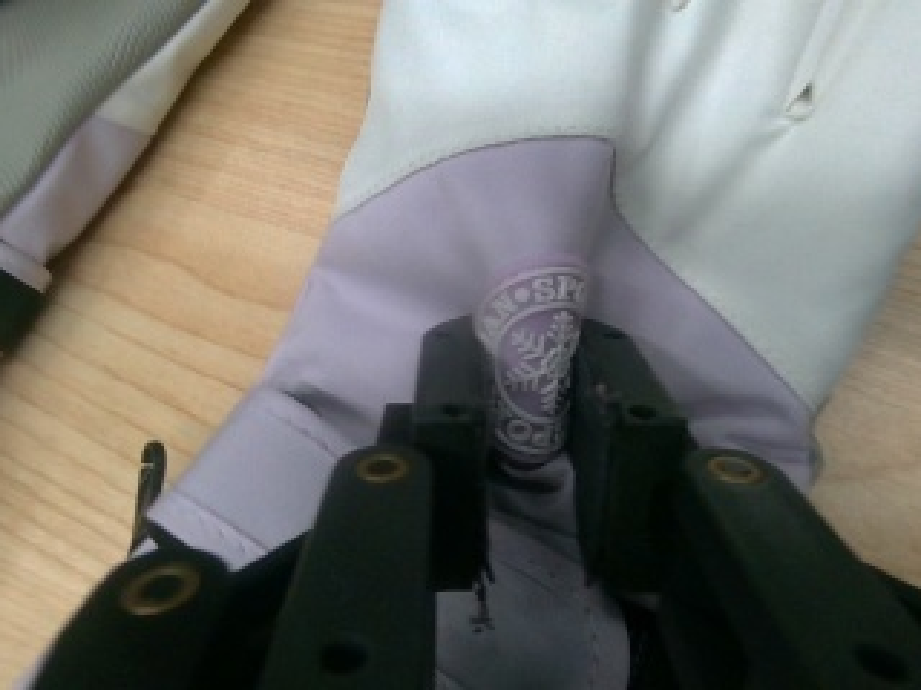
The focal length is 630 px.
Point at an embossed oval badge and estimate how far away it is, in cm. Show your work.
Position in the image: (531, 314)
Endpoints: (509, 459), (535, 271)
Size in pixels = √((535 − 509)² + (459 − 271)²) = 190 px
Actual size ≈ 2.8 cm
Distance from the camera = focal length × actual size / size in pixels = 630 × 2.8 / 190 = 9.3 cm
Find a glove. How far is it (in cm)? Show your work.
Position in the image: (651, 165)
Endpoints: (346, 167), (826, 389)
Size in pixels = √((826 − 346)² + (389 − 167)²) = 529 px
Actual size ≈ 8.6 cm
Distance from the camera = focal length × actual size / size in pixels = 630 × 8.6 / 529 = 10.2 cm
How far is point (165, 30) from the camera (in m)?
0.150
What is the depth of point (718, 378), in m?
0.100
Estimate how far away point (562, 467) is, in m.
0.093
